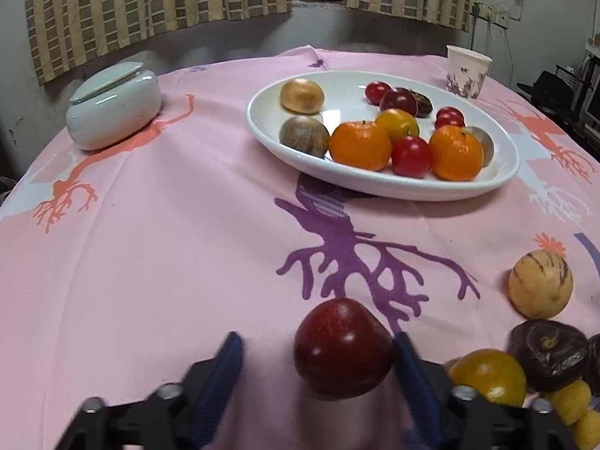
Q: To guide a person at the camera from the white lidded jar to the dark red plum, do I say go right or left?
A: Right
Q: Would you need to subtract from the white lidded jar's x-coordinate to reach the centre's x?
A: No
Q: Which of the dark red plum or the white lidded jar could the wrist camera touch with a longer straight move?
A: The white lidded jar
